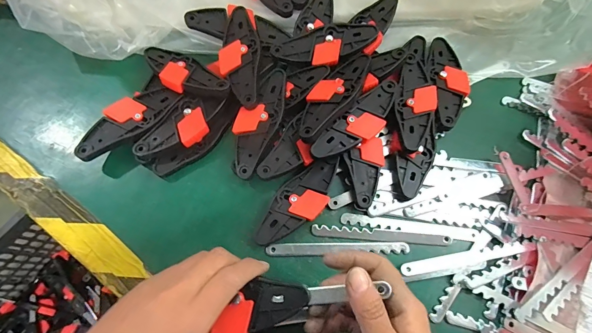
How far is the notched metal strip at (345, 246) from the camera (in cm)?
33.8
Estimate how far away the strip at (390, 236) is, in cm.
34.3
